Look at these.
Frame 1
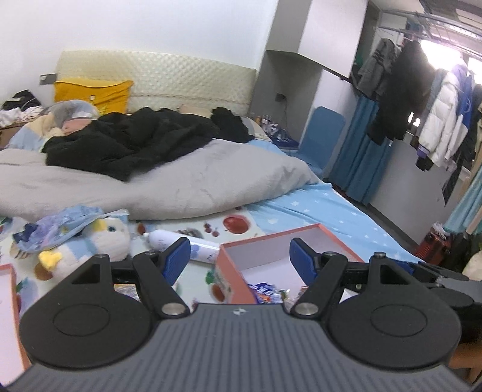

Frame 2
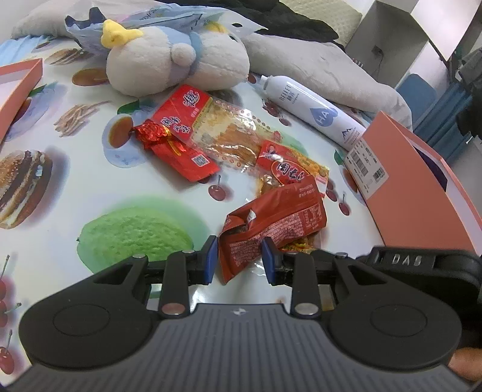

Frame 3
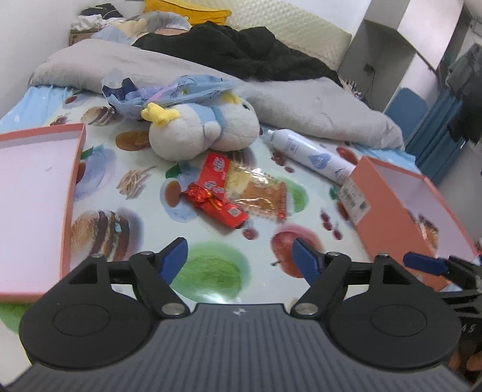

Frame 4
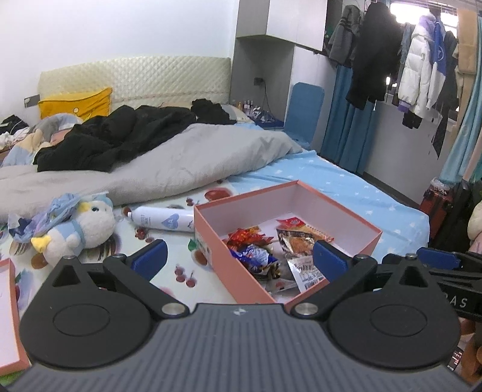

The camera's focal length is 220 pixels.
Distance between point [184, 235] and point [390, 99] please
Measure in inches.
93 in
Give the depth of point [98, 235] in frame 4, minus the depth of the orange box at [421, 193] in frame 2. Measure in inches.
9 in
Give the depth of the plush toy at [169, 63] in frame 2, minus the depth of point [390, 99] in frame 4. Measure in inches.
-63 in
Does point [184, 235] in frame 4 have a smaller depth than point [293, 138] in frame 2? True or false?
false
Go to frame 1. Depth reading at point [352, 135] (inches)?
95 in
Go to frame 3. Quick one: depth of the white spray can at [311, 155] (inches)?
19 in
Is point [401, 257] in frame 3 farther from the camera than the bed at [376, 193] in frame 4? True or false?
false
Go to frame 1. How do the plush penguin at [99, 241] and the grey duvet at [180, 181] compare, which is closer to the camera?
the plush penguin
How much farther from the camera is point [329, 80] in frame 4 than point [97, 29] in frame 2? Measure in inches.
79 in
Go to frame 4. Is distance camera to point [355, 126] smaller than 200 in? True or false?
true
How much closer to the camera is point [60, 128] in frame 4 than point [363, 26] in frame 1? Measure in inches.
25 in
